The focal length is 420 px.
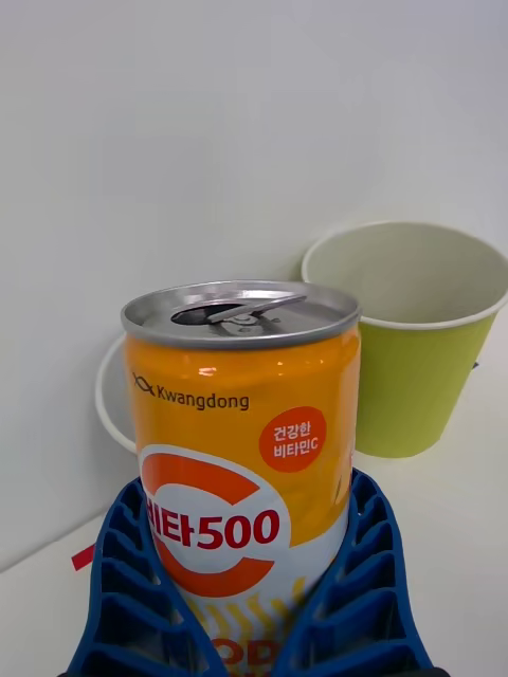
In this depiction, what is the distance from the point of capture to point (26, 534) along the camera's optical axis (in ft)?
1.493

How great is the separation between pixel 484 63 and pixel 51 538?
76.0 cm

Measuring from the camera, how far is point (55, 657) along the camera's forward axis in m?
0.391

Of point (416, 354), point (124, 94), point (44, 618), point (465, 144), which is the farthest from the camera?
point (465, 144)

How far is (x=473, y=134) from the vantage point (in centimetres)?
54.6

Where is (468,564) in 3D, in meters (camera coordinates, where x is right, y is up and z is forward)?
(0.217, -0.225, 0.414)

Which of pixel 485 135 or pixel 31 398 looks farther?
pixel 485 135

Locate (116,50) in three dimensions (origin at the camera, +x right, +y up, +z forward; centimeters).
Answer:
(-9.8, 21.2, 30.0)

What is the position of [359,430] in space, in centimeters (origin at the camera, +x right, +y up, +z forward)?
(12.9, -10.8, 50.0)

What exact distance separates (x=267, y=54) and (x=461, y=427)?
0.483m

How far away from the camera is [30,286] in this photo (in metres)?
0.337

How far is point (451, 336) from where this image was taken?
0.358 metres

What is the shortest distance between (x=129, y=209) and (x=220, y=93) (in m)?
0.126

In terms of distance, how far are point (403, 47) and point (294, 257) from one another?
239mm

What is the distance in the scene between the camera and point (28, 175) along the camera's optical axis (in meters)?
0.302

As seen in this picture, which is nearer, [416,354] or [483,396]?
[416,354]

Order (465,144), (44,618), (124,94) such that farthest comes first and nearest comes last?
(465,144)
(44,618)
(124,94)

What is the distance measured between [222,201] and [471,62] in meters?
0.354

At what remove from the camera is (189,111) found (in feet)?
1.132

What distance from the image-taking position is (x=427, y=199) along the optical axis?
1.823 ft

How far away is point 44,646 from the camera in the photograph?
1.309 ft

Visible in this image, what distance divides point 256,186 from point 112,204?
14.2 centimetres
